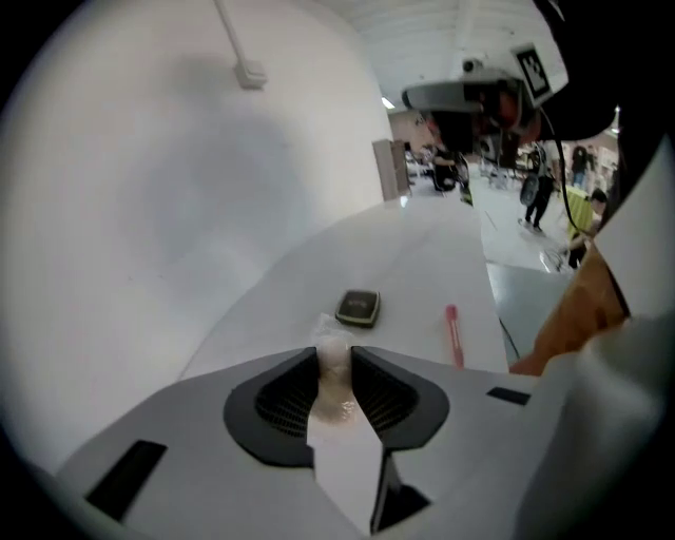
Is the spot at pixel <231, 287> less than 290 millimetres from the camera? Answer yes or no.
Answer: no
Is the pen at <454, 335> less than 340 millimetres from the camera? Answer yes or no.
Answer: yes
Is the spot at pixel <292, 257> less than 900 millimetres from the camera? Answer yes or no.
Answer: yes
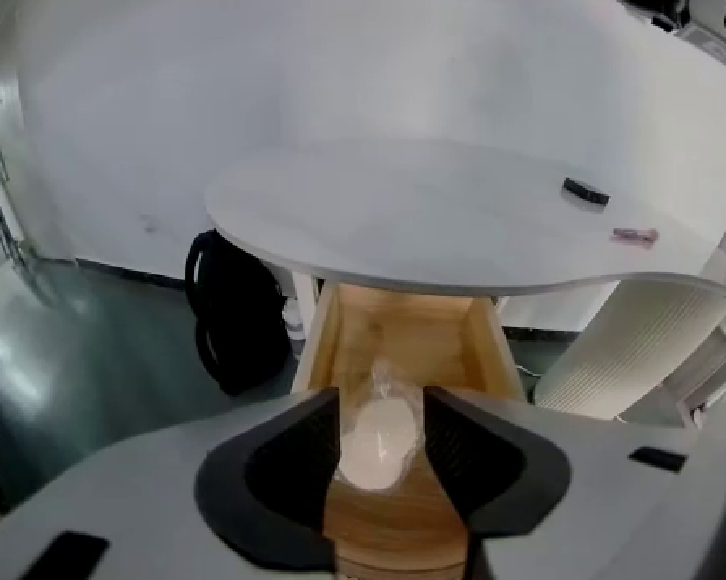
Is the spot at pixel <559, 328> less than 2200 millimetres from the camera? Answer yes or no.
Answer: yes
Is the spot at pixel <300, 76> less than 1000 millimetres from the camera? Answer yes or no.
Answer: yes
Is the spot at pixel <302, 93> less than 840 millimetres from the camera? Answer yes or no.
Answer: yes
